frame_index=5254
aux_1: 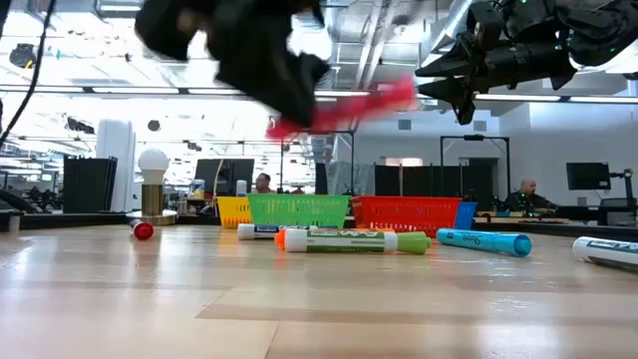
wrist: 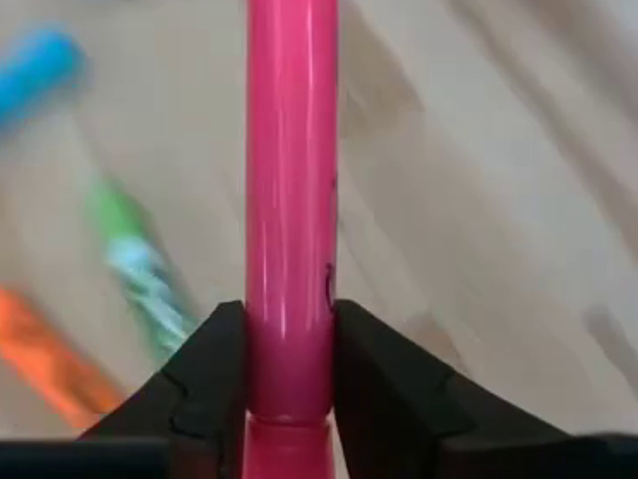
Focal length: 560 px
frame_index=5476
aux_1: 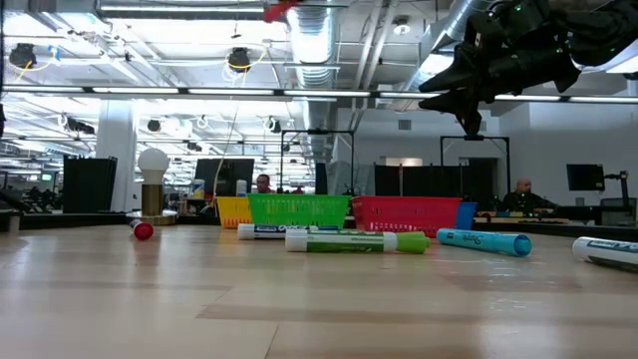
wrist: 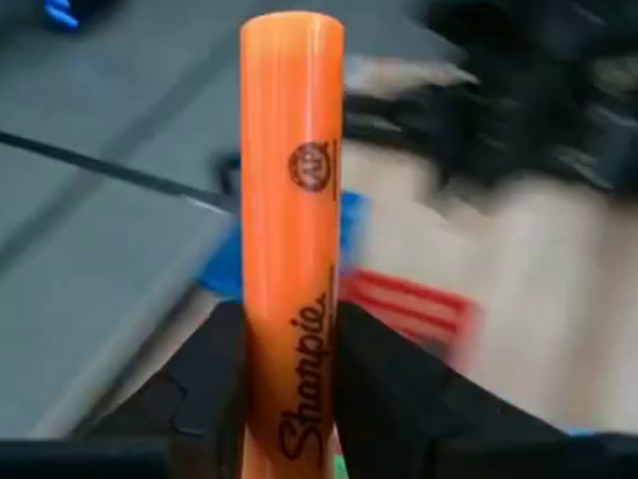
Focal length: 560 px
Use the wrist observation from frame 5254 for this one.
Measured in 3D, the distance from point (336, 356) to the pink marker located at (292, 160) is 1.3 in.
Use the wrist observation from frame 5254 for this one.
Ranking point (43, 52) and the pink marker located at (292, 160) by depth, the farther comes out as point (43, 52).
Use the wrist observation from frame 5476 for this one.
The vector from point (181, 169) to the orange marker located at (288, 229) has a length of 87.0 in.
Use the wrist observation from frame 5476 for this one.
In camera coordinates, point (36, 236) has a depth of 79.5 in.
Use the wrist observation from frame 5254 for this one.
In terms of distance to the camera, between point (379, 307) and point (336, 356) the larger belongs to point (379, 307).
